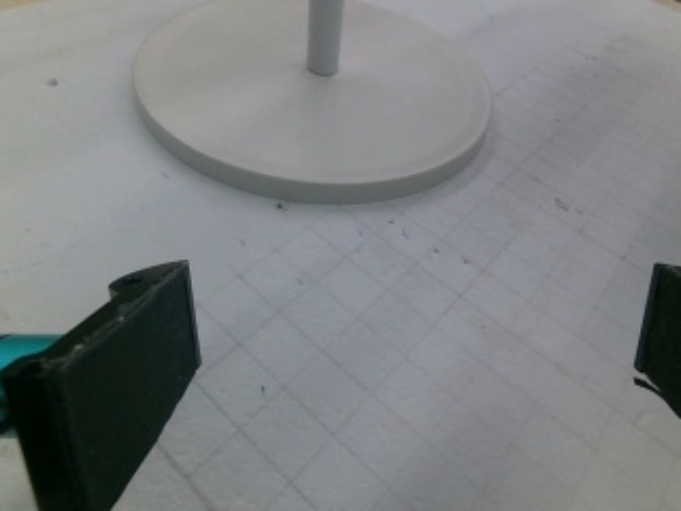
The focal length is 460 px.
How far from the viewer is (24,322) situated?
16.9 centimetres

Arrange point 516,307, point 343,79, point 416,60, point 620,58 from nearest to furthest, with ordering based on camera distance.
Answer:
point 516,307, point 343,79, point 416,60, point 620,58

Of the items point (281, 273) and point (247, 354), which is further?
point (281, 273)

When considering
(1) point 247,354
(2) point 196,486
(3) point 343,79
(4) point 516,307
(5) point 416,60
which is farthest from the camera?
(5) point 416,60

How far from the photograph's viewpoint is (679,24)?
422 millimetres

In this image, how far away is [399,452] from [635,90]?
0.326 meters

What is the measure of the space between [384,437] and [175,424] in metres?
0.067

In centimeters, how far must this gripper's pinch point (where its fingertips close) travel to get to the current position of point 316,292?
8.0

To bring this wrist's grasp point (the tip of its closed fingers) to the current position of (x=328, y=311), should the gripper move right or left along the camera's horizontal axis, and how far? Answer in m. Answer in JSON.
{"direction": "left", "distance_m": 0.021}

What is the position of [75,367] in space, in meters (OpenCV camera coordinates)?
(-0.033, 0.014, 0.059)

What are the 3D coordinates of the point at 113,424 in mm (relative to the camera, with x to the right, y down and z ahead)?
(-31, 24, 66)

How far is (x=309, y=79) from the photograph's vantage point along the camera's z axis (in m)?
0.269

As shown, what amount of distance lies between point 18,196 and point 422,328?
180mm

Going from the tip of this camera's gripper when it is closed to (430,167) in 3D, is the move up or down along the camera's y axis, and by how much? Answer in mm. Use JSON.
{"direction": "up", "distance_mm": 51}

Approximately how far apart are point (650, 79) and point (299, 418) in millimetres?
367

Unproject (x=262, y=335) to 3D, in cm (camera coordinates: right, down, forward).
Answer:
(-2.8, 3.0, 17.4)

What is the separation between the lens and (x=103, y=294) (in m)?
0.179

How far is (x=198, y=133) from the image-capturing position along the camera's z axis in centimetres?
22.8

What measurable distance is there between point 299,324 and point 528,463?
94 mm

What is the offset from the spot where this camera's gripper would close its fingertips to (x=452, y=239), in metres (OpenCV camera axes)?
(0.035, -0.015, 0.100)

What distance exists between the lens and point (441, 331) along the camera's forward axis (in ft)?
0.593

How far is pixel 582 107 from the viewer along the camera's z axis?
302mm

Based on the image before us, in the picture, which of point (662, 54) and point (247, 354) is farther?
point (662, 54)

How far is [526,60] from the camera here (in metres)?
0.337

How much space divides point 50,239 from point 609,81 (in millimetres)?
368

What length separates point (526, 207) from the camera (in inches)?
9.15

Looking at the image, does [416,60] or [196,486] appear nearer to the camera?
[196,486]
